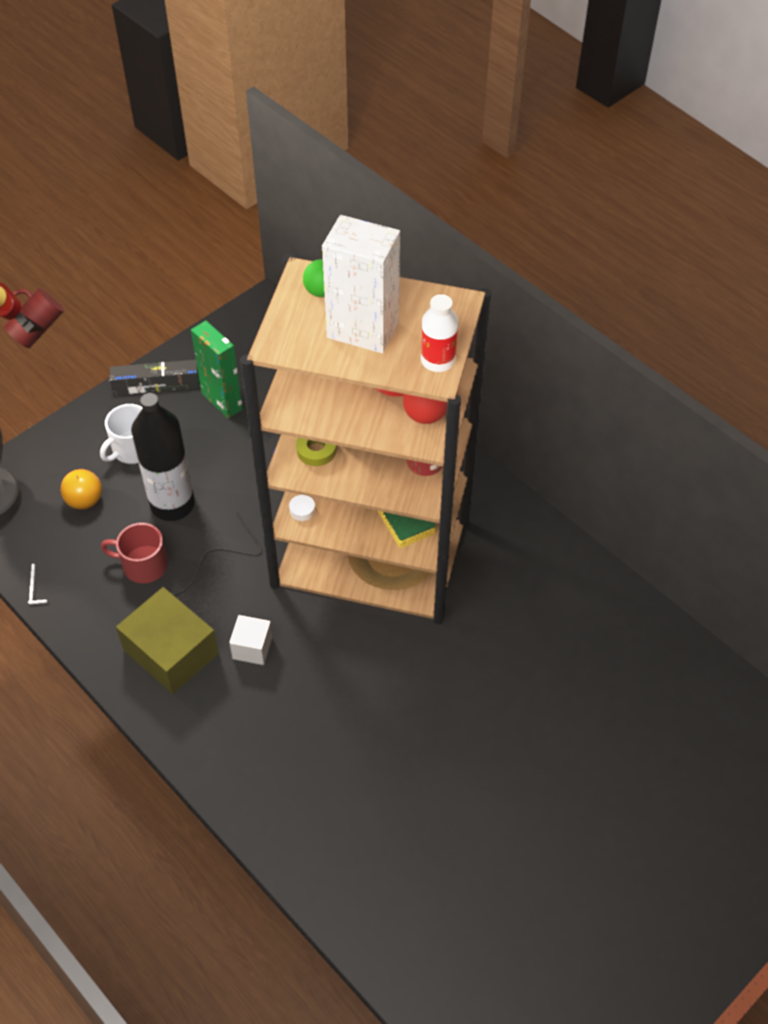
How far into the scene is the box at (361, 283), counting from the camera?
181 cm
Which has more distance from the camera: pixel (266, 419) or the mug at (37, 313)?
the mug at (37, 313)
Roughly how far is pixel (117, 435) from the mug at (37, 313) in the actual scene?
31 cm
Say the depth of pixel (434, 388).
187 cm
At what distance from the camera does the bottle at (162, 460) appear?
234 cm
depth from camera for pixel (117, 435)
261 cm
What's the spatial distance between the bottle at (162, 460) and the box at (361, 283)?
69 cm
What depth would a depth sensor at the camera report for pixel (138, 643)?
224 cm
